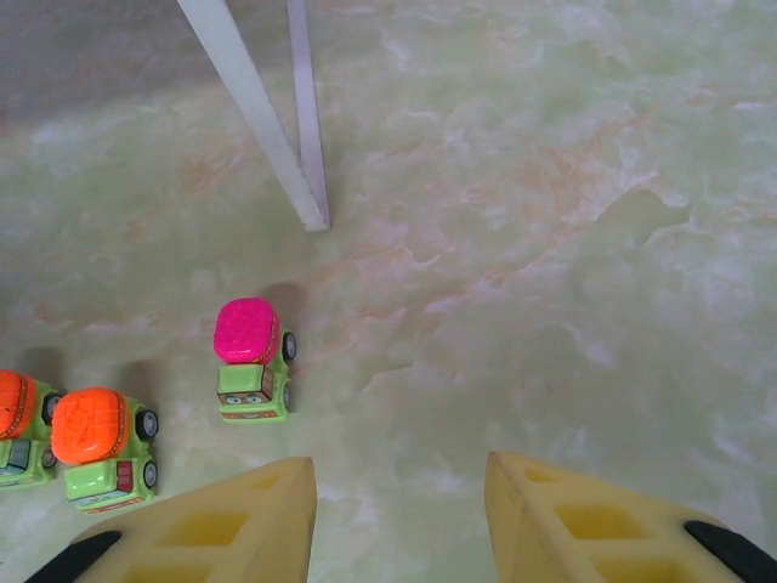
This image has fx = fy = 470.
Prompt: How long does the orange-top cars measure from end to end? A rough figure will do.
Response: 5 centimeters

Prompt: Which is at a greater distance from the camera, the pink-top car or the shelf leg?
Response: The pink-top car

